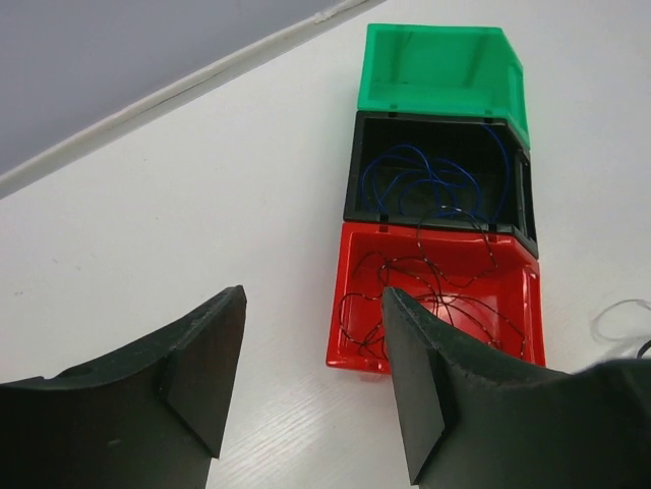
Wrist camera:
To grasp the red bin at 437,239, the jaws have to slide right.
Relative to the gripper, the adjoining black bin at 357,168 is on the right.
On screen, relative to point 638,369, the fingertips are higher.
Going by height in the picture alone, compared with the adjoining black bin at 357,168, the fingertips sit lower.
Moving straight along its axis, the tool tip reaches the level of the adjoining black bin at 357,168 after 20.3 centimetres.
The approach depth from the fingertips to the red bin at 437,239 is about 13.5 centimetres.
